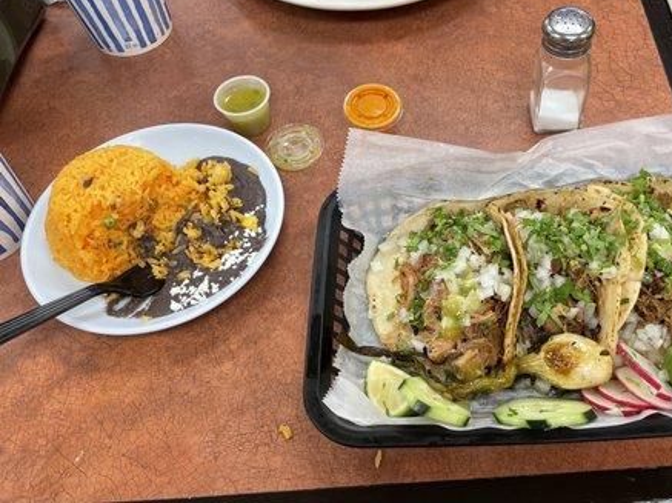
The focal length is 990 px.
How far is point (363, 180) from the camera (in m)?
0.659
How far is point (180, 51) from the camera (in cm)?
81.8
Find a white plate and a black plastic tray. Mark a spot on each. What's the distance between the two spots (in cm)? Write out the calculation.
White plate: pixel (176, 154), depth ≈ 72.2 cm
Black plastic tray: pixel (435, 436), depth ≈ 56.1 cm
Gap in the image plane ≈ 25.2 cm
Depth gap = 72.2 − 56.1 = 16.1 cm
Straight-line distance = √(gap in the image plane² + depth gap²) = √(25.2² + 16.1²) = 29.9 cm
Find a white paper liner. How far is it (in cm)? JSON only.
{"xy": [482, 176], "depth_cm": 68.0}
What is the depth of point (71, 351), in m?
0.652
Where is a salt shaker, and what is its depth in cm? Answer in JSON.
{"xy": [562, 69], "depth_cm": 70.8}
